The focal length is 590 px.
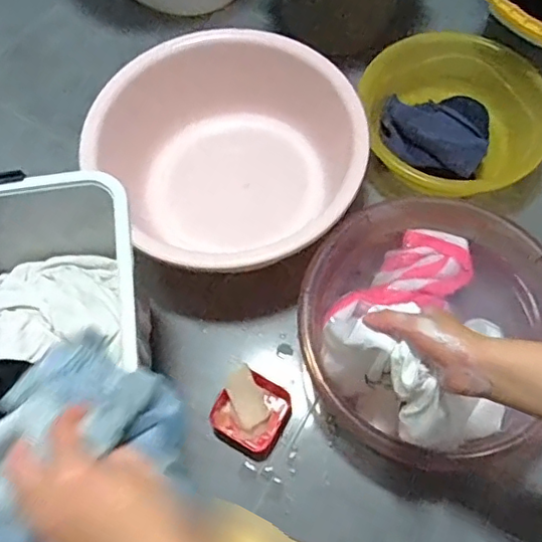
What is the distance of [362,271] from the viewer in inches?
32.27

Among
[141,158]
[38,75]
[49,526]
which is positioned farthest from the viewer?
[38,75]

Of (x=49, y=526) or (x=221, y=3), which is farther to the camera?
(x=221, y=3)

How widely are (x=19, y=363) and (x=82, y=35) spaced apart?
68.6cm

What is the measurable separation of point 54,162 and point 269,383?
1.818 ft

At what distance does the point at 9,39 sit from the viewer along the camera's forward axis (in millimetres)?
1025

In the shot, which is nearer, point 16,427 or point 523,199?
point 16,427

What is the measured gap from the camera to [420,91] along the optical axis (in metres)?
0.972

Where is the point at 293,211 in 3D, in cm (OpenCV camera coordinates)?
(3.8, -10.1, 98.9)

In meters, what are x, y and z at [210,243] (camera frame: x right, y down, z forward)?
(-0.095, -0.044, 0.943)

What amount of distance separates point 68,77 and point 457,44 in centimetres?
67.6

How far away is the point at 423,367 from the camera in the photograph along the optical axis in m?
0.545

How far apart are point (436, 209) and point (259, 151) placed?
0.308 m

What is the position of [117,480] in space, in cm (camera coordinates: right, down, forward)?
(-9.3, 12.6, 37.6)

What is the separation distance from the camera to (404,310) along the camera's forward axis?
0.558m

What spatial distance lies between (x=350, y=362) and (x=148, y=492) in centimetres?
35.9

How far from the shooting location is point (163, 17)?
1147 millimetres

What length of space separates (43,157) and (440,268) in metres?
0.693

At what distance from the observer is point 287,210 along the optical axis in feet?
3.243

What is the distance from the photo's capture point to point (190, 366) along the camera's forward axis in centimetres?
82.8

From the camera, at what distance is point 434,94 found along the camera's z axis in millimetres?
976

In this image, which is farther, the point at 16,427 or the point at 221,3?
the point at 221,3

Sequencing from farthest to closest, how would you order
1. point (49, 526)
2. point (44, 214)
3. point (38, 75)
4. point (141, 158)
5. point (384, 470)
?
point (38, 75)
point (141, 158)
point (384, 470)
point (44, 214)
point (49, 526)
